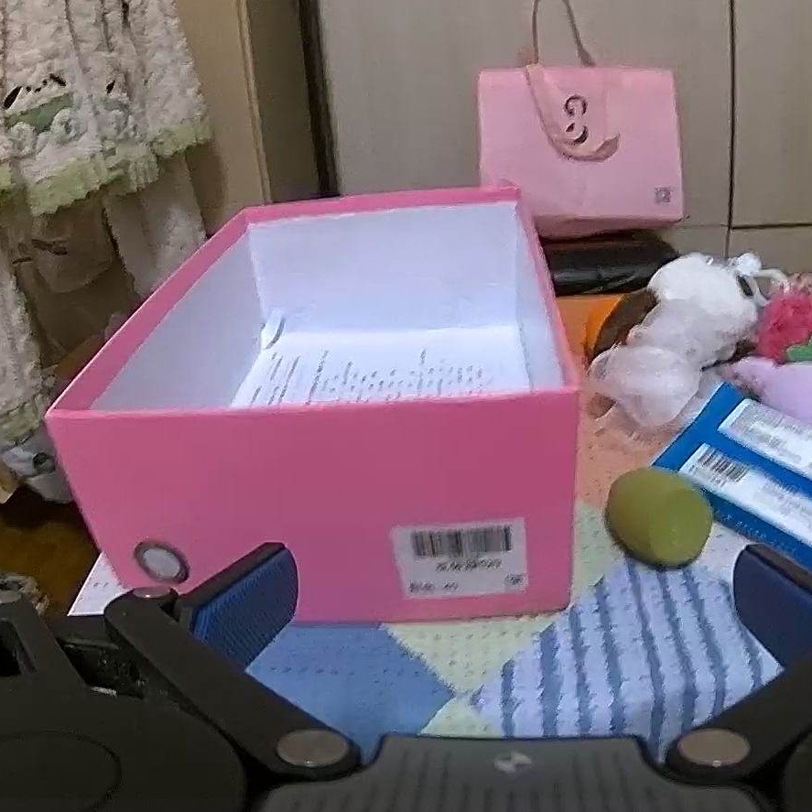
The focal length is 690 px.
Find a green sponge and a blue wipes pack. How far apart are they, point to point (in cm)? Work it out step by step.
Green sponge: pixel (659, 514), depth: about 29.4 cm
Blue wipes pack: pixel (795, 481), depth: about 31.2 cm
Gap in the image plane: about 7.4 cm
Depth gap = 31.2 - 29.4 = 1.8 cm
Total distance = sqrt(gap in the image plane^2 + depth gap^2) = sqrt(7.4^2 + 1.8^2) = 7.6 cm
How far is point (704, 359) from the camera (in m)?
0.410
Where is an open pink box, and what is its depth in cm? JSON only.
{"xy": [319, 467], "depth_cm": 23.3}
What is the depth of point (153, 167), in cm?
100.8
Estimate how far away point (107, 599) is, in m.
0.286
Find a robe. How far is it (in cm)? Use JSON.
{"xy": [53, 101], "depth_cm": 73.7}
